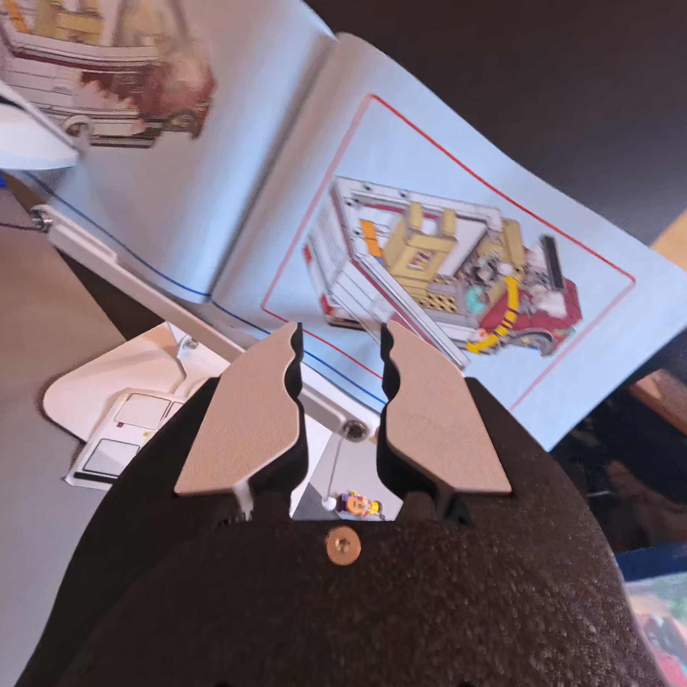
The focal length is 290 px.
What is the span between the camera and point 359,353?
0.455 ft

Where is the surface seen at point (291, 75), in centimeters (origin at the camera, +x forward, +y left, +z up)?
(11.5, 2.1, 10.7)

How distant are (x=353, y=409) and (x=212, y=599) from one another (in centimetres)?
9.8

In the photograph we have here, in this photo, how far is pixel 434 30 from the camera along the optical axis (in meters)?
0.10

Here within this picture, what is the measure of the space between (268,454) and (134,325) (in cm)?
32.4

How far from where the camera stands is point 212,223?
0.14 metres

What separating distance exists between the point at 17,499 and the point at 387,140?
301mm

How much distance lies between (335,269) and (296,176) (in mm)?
41

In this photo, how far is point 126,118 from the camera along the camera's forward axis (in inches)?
5.23

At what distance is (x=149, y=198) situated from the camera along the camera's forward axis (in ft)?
0.45

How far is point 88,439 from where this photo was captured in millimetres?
222

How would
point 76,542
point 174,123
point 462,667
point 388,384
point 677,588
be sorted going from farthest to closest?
point 677,588, point 76,542, point 174,123, point 388,384, point 462,667

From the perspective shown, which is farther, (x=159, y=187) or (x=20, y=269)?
(x=20, y=269)

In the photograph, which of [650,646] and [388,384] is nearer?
[388,384]

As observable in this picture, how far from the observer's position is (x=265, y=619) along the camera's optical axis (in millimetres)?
42

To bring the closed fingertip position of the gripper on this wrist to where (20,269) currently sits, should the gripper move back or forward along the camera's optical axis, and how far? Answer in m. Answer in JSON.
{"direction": "forward", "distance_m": 0.151}

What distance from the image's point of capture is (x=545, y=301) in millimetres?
121

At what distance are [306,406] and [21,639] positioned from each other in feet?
0.66

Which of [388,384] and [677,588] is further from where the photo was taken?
[677,588]

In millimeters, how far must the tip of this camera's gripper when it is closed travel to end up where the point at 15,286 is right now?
350

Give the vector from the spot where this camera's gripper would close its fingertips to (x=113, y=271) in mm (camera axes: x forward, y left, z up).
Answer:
(1, 115, 28)

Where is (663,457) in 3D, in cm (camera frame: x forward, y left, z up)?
(124.8, -138.6, -49.5)

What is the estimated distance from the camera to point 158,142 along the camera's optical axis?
13.2 cm

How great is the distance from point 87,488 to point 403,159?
0.29 meters

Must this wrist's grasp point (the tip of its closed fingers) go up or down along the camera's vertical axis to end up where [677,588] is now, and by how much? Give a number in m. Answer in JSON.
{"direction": "down", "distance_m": 0.207}

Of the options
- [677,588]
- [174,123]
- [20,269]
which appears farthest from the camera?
[20,269]

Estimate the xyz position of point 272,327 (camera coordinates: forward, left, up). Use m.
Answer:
(0.142, 0.035, 0.008)
